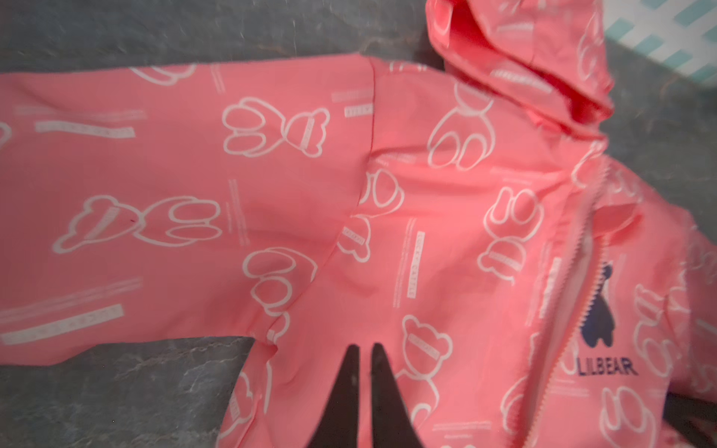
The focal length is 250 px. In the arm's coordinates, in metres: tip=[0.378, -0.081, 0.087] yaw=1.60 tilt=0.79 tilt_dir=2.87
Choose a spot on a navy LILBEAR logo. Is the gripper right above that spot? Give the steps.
Navy LILBEAR logo: pixel (598, 325)
Spot straight below the gripper: (333, 337)
Gap right in the image ≈ 0.206 m
Gap up in the image ≈ 0.000 m
Image right, in the arm's axes = (cos(yaw), sin(yaw)) = (cos(1.60), sin(1.60)) = (-0.029, 1.000)
Image up, in the arm's axes = (-sin(yaw), cos(yaw)) = (-1.000, -0.029)
Move = gap right · image right + gap up · image up = 0.206 · (-0.029, 1.000) + 0.000 · (-1.000, -0.029) = (-0.006, 0.206) m
New position = tip + move = (0.378, -0.081) + (-0.006, 0.206) = (0.372, 0.125) m
Distance to move = √((-0.006)² + 0.206²) = 0.206 m
Lined up (within 0.02 m)? 0.206 ≥ 0.02, so no
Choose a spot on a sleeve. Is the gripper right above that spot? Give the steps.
Sleeve: pixel (182, 179)
Spot straight below the gripper: (333, 337)
Gap right in the image ≈ -0.094 m
Gap up in the image ≈ 0.086 m
Image right, in the arm's axes = (cos(yaw), sin(yaw)) = (cos(1.60), sin(1.60)) = (-0.029, 1.000)
Image up, in the arm's axes = (-sin(yaw), cos(yaw)) = (-1.000, -0.029)
Move = gap right · image right + gap up · image up = -0.094 · (-0.029, 1.000) + 0.086 · (-1.000, -0.029) = (-0.083, -0.096) m
New position = tip + move = (0.378, -0.081) + (-0.083, -0.096) = (0.295, -0.177) m
Distance to move = √((-0.083)² + (-0.096)²) = 0.127 m
Lined up (within 0.02 m)? 0.127 ≥ 0.02, so no
